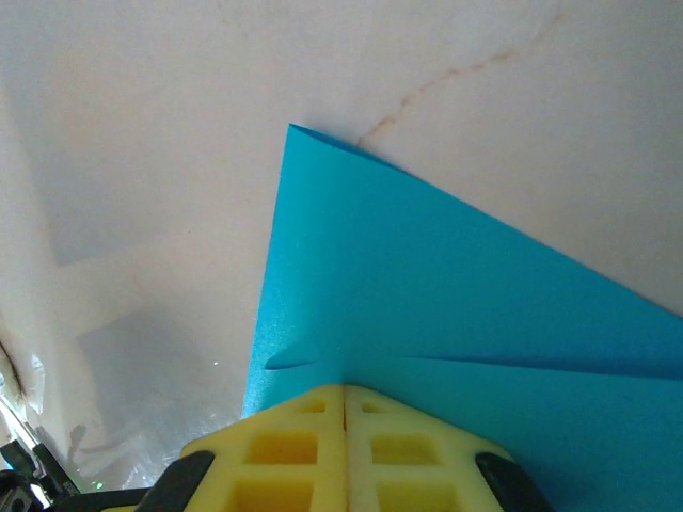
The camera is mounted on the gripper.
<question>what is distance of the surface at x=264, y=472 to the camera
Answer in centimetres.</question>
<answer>6.0 centimetres from the camera.</answer>
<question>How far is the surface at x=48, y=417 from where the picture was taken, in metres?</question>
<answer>Close to 0.371 metres.</answer>
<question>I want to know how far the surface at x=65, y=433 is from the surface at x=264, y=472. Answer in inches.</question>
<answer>approx 14.9 inches</answer>
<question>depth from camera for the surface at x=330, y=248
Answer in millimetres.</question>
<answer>It's 77 millimetres away.</answer>
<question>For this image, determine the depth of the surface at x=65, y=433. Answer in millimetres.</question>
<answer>That's 345 millimetres.</answer>
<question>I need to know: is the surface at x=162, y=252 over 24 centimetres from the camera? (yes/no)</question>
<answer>no</answer>
